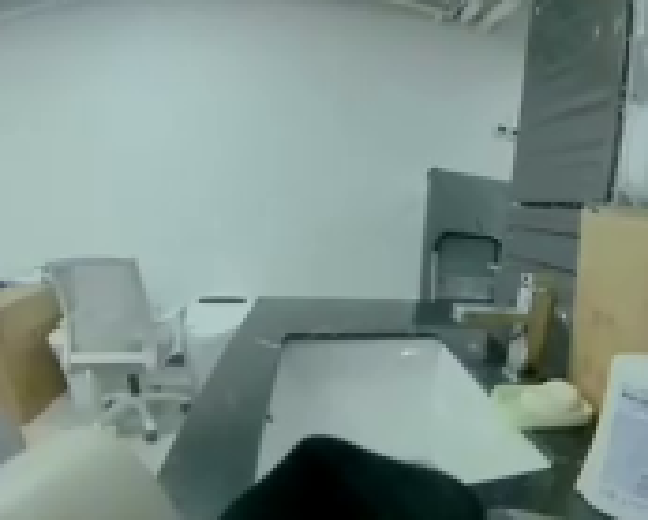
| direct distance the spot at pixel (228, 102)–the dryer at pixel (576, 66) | 2.21 m |
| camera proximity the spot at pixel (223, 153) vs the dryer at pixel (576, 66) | the dryer at pixel (576, 66) |
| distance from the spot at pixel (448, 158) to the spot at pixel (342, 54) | 1.04 m |
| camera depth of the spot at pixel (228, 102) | 2.53 m |
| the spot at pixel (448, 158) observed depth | 2.56 m |
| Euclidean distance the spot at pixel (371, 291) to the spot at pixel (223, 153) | 1.35 m |
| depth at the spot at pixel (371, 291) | 2.62 m |
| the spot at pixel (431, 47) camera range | 2.50 m |
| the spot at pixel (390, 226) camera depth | 2.59 m |
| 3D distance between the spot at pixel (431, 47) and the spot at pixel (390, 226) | 1.36 m |
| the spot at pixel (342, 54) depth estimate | 2.51 m |
